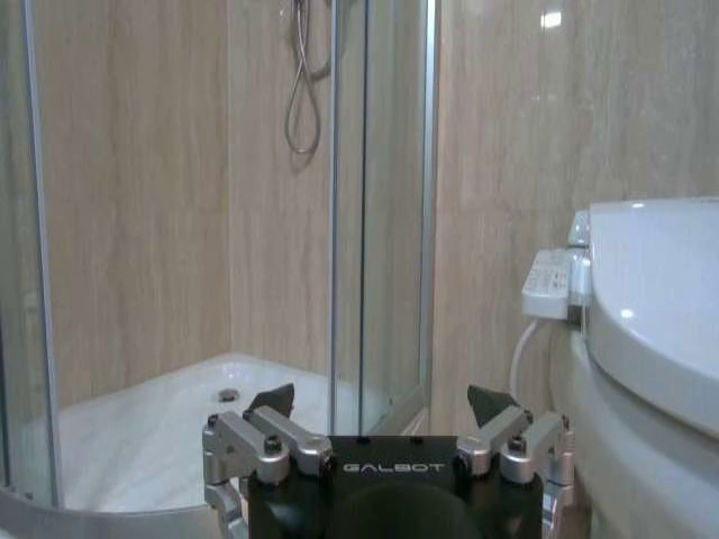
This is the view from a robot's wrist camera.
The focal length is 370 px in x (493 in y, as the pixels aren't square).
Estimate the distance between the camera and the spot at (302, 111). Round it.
4ft
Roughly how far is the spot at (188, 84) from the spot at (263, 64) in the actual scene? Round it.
1ft
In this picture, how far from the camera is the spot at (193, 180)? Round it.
4ft
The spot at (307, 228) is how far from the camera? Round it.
4ft
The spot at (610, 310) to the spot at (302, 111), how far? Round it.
4ft
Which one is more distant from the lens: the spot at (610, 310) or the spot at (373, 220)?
the spot at (373, 220)
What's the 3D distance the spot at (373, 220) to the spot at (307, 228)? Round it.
2ft
